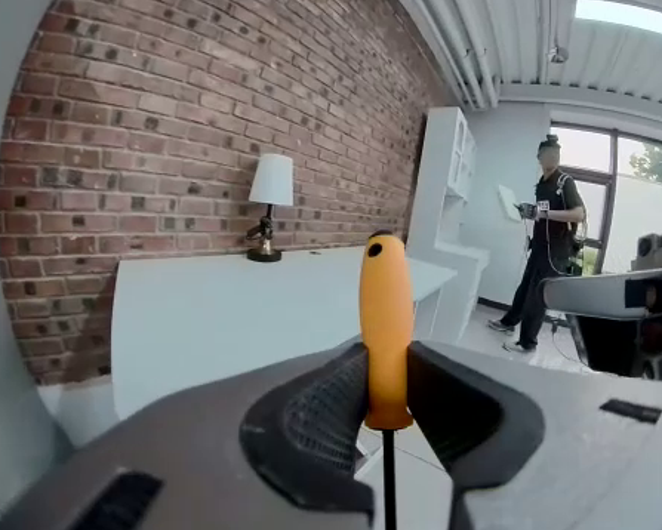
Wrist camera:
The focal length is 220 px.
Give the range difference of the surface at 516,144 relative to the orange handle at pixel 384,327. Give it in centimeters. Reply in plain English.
Along the depth axis, the surface at 516,144 lies beyond the orange handle at pixel 384,327 by 177.8 centimetres.
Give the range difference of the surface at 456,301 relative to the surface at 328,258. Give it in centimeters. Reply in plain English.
Along the depth axis, the surface at 456,301 lies beyond the surface at 328,258 by 52.7 centimetres.
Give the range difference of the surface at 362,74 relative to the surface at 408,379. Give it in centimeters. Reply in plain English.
Along the depth axis, the surface at 362,74 lies beyond the surface at 408,379 by 90.1 centimetres.
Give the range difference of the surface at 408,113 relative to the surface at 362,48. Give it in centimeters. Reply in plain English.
Along the depth axis, the surface at 408,113 lies beyond the surface at 362,48 by 48.8 centimetres.
